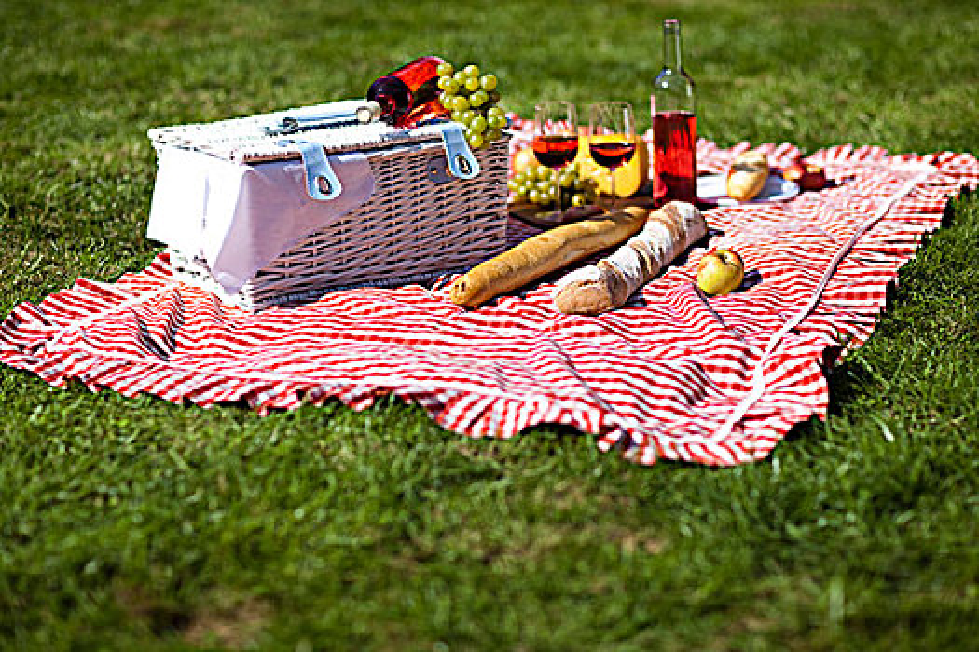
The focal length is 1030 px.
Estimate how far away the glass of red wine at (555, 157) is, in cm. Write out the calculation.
Edges: (558, 101), (558, 210)
Actual size ≈ 37.8 cm
Size in pixels = 210 - 101 = 109 px
Distance from the camera = focal length · actual size / size in pixels = 1030 · 37.8 / 109 = 357.2 cm
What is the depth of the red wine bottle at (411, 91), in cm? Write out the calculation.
Edges: (366, 91), (439, 91)
Actual size ≈ 25.0 cm
Size in pixels = 439 - 366 = 73 px
Distance from the camera = focal length · actual size / size in pixels = 1030 · 25.0 / 73 = 352.7 cm
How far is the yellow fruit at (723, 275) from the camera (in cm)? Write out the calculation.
Edges: (696, 273), (744, 273)
Actual size ≈ 15.5 cm
Size in pixels = 744 - 696 = 48 px
Distance from the camera = focal length · actual size / size in pixels = 1030 · 15.5 / 48 = 332.6 cm
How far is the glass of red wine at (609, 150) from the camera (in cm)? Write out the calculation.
Edges: (611, 102), (612, 198)
Actual size ≈ 34.3 cm
Size in pixels = √((612 - 611)² + (198 - 102)²) = 96 px
Distance from the camera = focal length · actual size / size in pixels = 1030 · 34.3 / 96 = 368.0 cm
